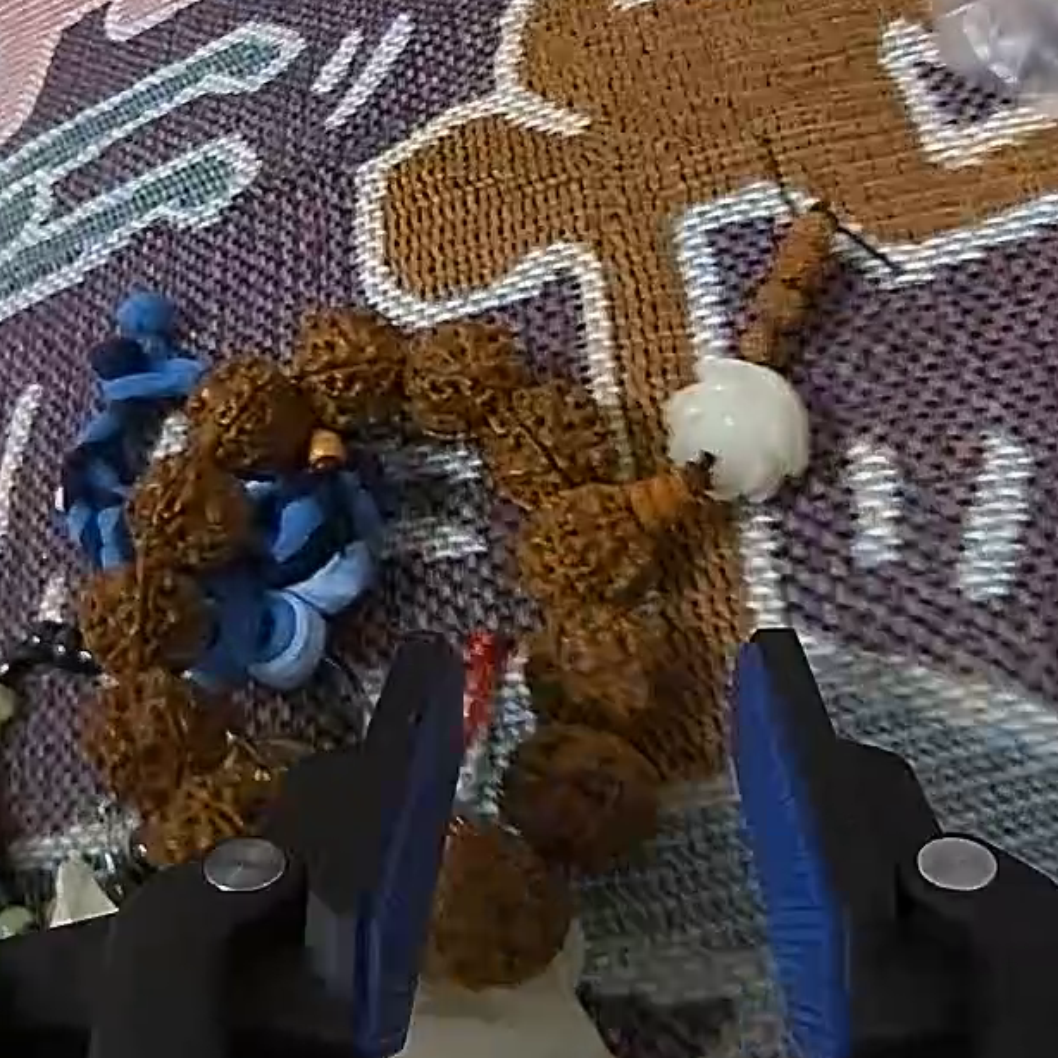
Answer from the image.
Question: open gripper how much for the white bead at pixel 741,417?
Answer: 2.1 centimeters wide.

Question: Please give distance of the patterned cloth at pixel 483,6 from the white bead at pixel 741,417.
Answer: Around 12.1 centimeters, point to point.

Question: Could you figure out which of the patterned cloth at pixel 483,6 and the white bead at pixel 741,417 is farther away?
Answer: The more distant is the patterned cloth.

